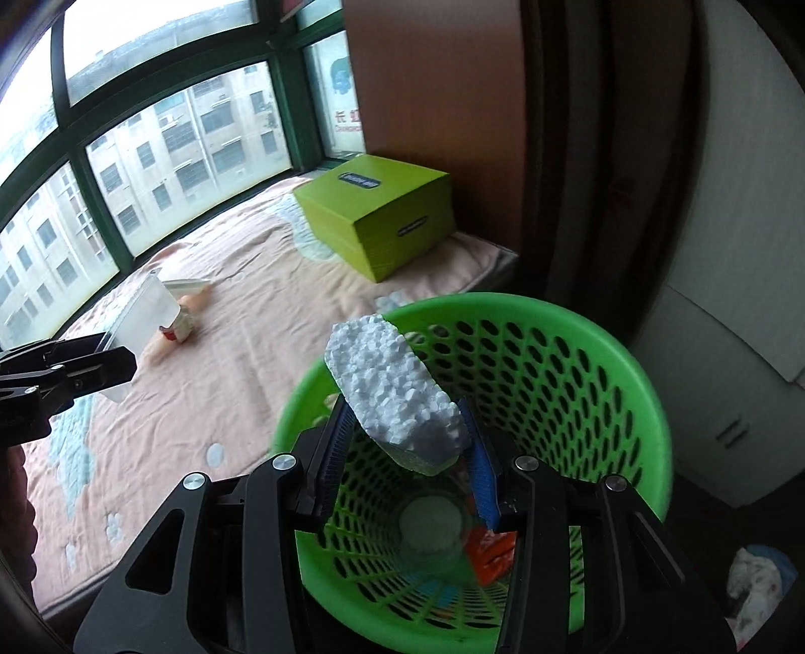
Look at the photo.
Jaw opening for the white foam block at (390,389) in cm? Answer in JSON. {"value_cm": 2.7}
which is nearer, the pink cloth at (205,403) or the white foam block at (390,389)
Answer in JSON. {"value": "white foam block"}
I'm wondering how far the pink cloth at (205,403) is from the green perforated basket at (543,373). [cm] Answer in JSON. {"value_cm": 34.4}
distance from camera to the green perforated basket in cm? Answer in JSON. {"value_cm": 27.1}
